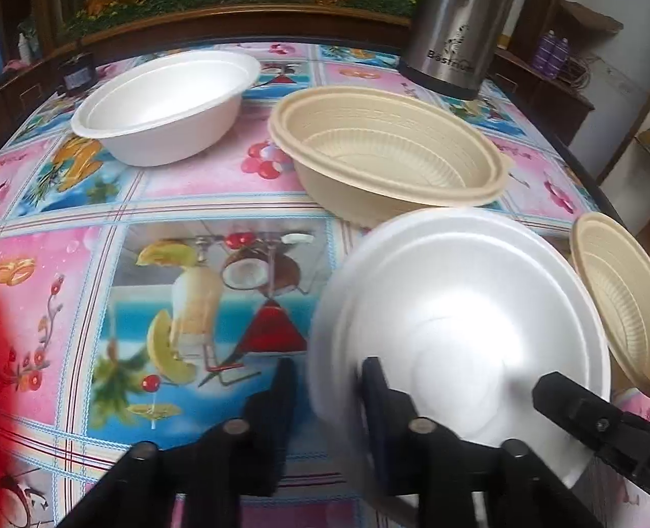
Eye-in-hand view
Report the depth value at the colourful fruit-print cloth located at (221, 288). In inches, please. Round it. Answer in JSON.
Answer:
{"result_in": 6}
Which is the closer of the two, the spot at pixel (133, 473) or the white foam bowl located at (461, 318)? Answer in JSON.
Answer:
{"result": "spot at pixel (133, 473)"}
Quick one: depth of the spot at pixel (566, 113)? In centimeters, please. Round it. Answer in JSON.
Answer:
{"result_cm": 99}
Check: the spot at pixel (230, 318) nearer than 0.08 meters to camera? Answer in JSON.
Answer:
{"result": false}
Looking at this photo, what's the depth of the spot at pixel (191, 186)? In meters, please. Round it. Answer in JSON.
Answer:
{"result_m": 0.19}
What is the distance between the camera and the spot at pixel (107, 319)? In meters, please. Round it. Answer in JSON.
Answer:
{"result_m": 0.13}
